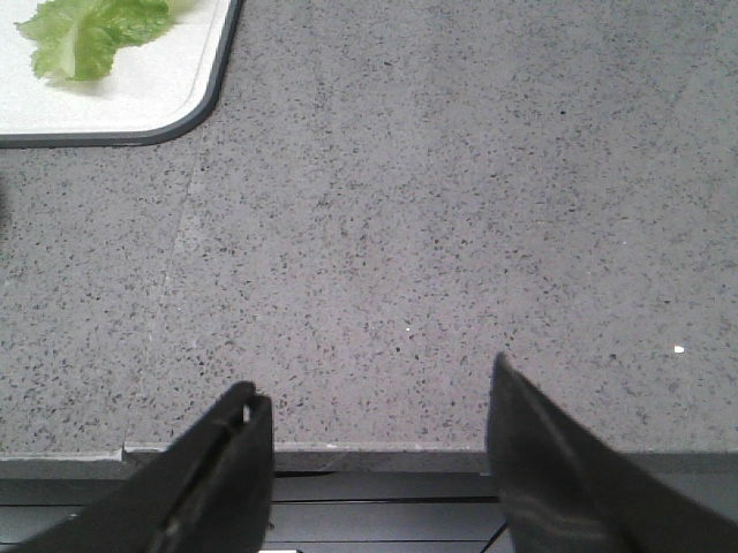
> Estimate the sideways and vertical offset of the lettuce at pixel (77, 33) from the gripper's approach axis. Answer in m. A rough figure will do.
Go 0.20 m left and 0.08 m up.
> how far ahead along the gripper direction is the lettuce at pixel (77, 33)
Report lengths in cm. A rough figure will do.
The lettuce at pixel (77, 33): 33 cm.
